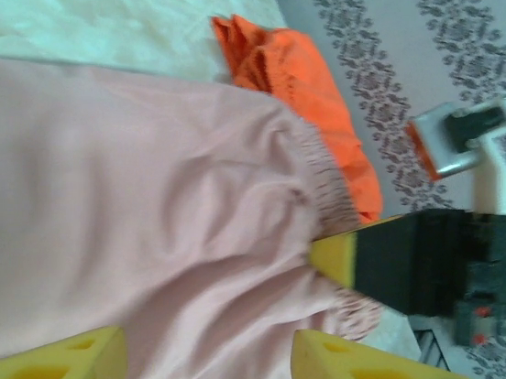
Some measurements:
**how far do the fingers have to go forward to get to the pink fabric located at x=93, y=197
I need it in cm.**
That'd be 10.2 cm.

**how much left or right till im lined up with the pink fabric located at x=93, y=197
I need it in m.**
0.060 m left or so.

